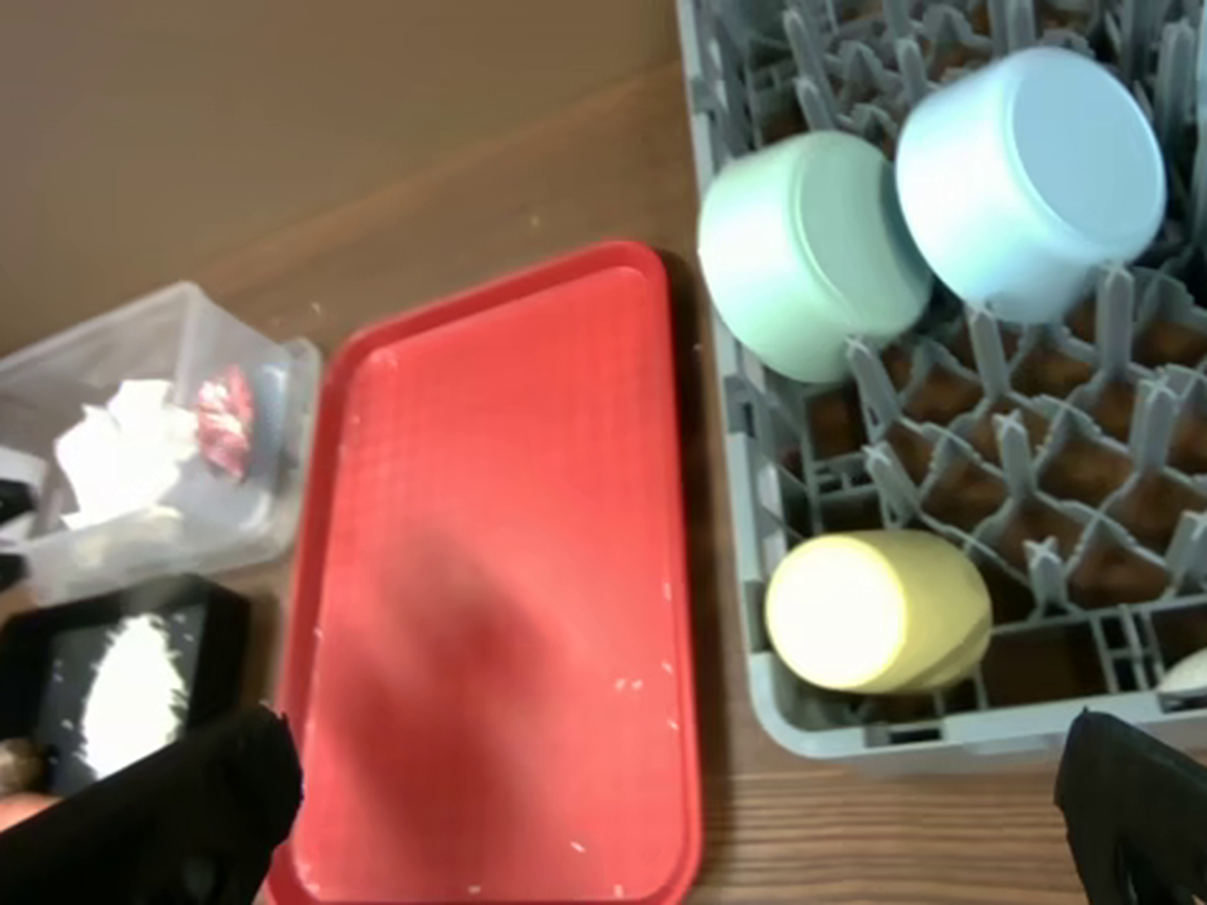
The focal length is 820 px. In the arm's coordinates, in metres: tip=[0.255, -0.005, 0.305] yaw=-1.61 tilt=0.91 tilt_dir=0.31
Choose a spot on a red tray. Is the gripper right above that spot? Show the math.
Red tray: at (489, 682)
Spot straight below the gripper: (962, 787)
Error right in the picture ≈ -0.263 m
Error up in the picture ≈ 0.058 m
Picture right, in the arm's axes = (cos(yaw), sin(yaw)) = (cos(-1.61), sin(-1.61)) = (-0.039, -0.999)
Picture up, in the arm's axes = (-sin(yaw), cos(yaw)) = (0.999, -0.039)
Move = error right × picture right + error up × picture up = -0.263 × (-0.039, -0.999) + 0.058 × (0.999, -0.039) = (0.068, 0.260) m
Goal = tip + move = (0.255, -0.005) + (0.068, 0.260) = (0.323, 0.255) m
Length of the move = √(0.068² + 0.260²) = 0.269 m
Lined up (within 0.02 m)? 0.269 ≥ 0.02, so no
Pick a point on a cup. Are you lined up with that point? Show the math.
Cup: at (1029, 154)
Spot straight below the gripper: (962, 787)
Error right in the picture ≈ 0.067 m
Error up in the picture ≈ 0.230 m
Picture right, in the arm's axes = (cos(yaw), sin(yaw)) = (cos(-1.61), sin(-1.61)) = (-0.039, -0.999)
Picture up, in the arm's axes = (-sin(yaw), cos(yaw)) = (0.999, -0.039)
Move = error right × picture right + error up × picture up = 0.067 × (-0.039, -0.999) + 0.230 × (0.999, -0.039) = (0.227, -0.076) m
Goal = tip + move = (0.255, -0.005) + (0.227, -0.076) = (0.482, -0.081) m
Length of the move = √(0.227² + (-0.076)²) = 0.239 m
Lined up (within 0.02 m)? 0.239 ≥ 0.02, so no
